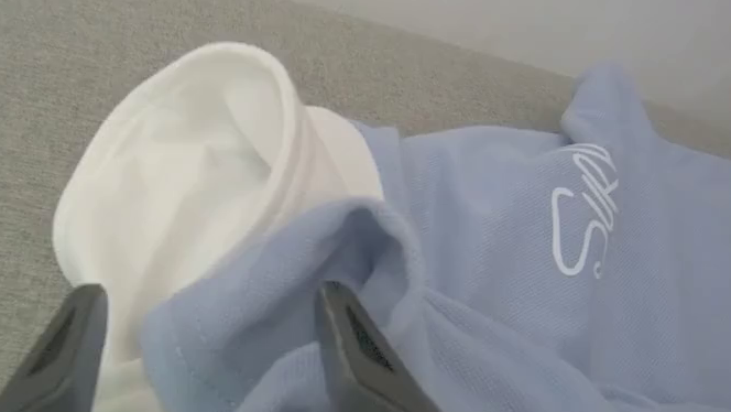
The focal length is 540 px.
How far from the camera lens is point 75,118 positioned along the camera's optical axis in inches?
7.35

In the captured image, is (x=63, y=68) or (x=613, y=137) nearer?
(x=63, y=68)

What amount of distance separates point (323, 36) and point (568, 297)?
0.603 ft

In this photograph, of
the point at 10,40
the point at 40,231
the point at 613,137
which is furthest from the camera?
the point at 613,137

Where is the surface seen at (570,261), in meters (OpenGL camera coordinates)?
(0.068, -0.019, -0.206)

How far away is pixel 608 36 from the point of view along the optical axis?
0.548 meters

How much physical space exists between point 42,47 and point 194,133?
0.324 ft

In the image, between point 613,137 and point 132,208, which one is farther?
point 613,137

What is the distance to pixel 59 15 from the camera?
0.741ft

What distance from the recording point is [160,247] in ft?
0.484

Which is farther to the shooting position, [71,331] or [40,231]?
[40,231]

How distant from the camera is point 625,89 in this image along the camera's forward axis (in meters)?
0.300

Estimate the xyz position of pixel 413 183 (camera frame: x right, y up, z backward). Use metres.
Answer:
(0.017, 0.008, -0.210)

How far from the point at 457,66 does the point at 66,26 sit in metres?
0.218

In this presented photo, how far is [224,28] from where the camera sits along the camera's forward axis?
0.271m

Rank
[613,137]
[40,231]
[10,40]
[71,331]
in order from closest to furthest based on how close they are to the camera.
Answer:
[71,331] < [40,231] < [10,40] < [613,137]

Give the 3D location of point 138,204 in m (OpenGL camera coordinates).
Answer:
(-0.069, 0.001, -0.156)

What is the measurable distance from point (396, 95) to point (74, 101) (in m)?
0.159

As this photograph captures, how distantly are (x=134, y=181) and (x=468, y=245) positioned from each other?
0.369ft

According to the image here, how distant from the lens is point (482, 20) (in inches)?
20.57

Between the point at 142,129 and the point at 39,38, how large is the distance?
0.302 ft

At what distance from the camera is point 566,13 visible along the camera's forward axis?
525mm

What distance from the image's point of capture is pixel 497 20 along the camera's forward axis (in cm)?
52.4
